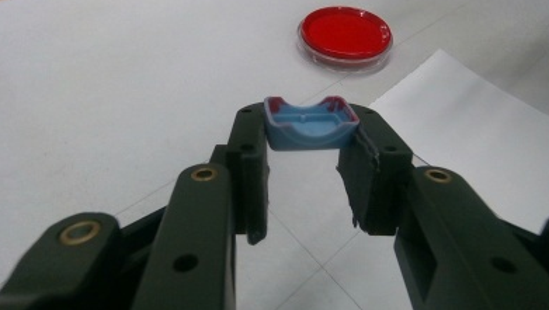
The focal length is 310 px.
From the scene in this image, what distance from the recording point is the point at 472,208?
6.2 centimetres

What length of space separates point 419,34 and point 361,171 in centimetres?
25.0

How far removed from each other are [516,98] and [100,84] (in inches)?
12.39

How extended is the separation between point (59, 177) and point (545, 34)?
1.369 feet

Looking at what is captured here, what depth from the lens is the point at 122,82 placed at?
0.234 m

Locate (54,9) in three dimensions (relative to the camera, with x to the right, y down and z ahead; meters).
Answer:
(-0.210, -0.140, 0.298)

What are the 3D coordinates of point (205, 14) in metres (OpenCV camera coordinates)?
(-0.066, -0.135, 0.295)

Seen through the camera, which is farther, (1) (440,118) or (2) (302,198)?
(1) (440,118)

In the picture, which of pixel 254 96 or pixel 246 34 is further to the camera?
pixel 246 34

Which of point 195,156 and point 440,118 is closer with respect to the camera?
point 195,156

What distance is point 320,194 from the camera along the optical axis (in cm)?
17.5

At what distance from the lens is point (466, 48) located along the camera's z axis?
26.7cm

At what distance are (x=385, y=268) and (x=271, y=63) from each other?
0.175 meters

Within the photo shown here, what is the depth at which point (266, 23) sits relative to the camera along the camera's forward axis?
0.943 feet

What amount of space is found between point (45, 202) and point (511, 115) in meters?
0.307

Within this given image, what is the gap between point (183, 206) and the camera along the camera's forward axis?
0.065 metres

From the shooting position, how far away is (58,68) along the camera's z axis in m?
0.243

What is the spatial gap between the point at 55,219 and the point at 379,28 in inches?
10.61

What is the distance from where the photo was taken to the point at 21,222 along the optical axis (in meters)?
0.163

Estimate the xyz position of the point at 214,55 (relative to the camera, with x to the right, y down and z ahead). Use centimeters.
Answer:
(-5.0, -8.3, 25.6)

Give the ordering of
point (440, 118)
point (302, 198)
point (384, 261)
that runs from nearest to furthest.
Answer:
point (384, 261) < point (302, 198) < point (440, 118)

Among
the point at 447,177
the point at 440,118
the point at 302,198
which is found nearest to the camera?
the point at 447,177

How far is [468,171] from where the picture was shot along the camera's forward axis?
185 millimetres
